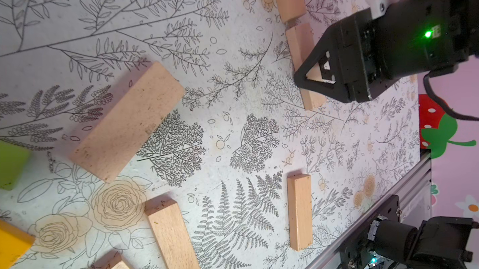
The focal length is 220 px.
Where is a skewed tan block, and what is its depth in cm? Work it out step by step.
Location: (106, 150)
Endpoints: (89, 171), (170, 74)
Size in pixels = √((170 - 89)² + (171 - 74)²) = 126 px
Real size ≈ 8.7 cm
Distance from the camera = focal length × real size / size in pixels = 220 × 8.7 / 126 = 15.2 cm
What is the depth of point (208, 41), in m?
0.205
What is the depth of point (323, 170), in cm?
32.3
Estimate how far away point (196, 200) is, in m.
0.212
